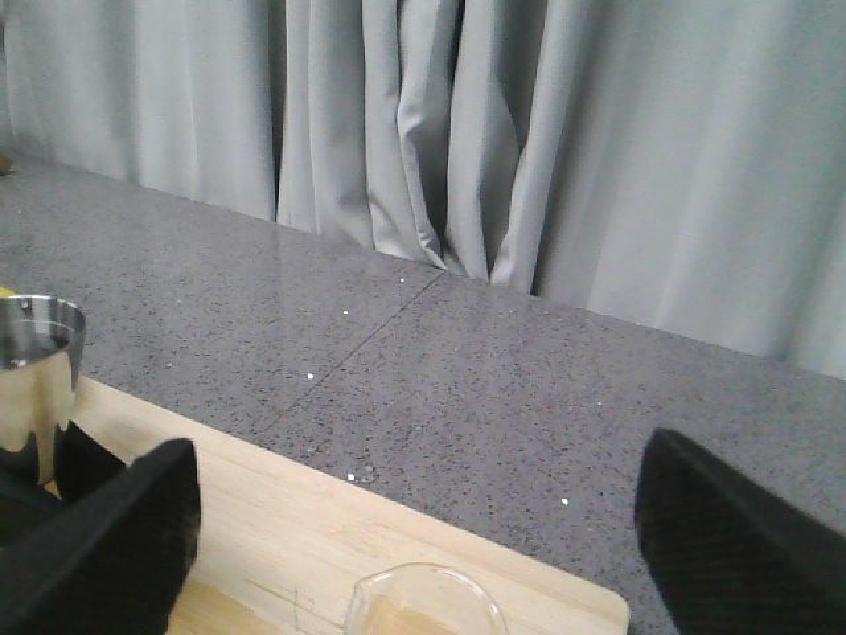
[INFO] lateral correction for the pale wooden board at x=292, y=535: left
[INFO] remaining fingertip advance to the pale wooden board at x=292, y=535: 0.140 m
